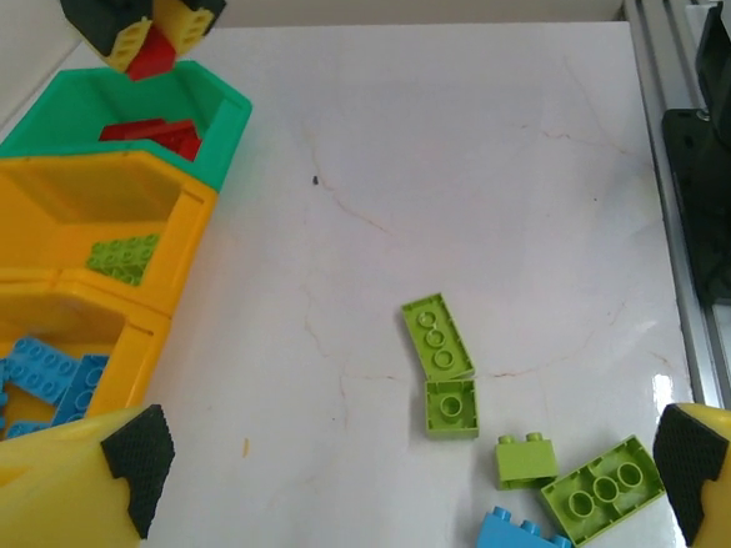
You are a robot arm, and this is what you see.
Sideways adjustment for the blue brick seen at (43,370)? (in millimetres) No need to be exact. Just the number. Positive means right. Answer: -258
Sideways adjustment for the blue lego seen at (73,405)? (in millimetres) No need to be exact. Just the number. Positive means right. Answer: -224
Sideways adjustment for the lime green lego seen at (609,488)? (in millimetres) No need to be exact. Just the number. Use signs: + is right. Answer: 112
What is the forward (approach-axis) distance from the jaw tips to the lime green lego seen at (609,488)? (in millimetres) No need to be exact. Just the number. Answer: 115
Along the tool's up/down axis, how far is the lime green lego seen at (609,488) from the gripper's pointing line? (in millimetres) No need to be exact. Just the number. Positive means up. Answer: -162
What's the approach distance from the fingertips to the blue brick seen at (43,370)? (in millimetres) No need to be exact. Just the number. Answer: 203
